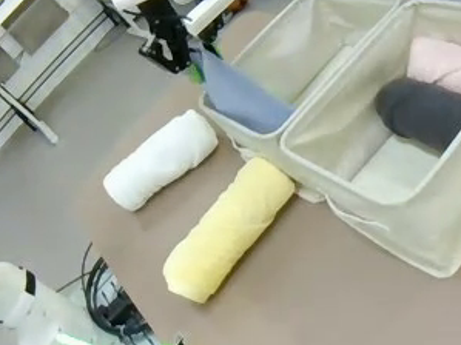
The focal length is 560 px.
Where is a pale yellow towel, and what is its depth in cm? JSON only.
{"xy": [207, 256], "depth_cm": 72.9}
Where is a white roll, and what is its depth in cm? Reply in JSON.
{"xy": [185, 140], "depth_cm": 92.1}
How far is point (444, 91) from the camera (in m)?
0.678
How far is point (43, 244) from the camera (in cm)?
277.2
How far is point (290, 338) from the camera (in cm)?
66.7
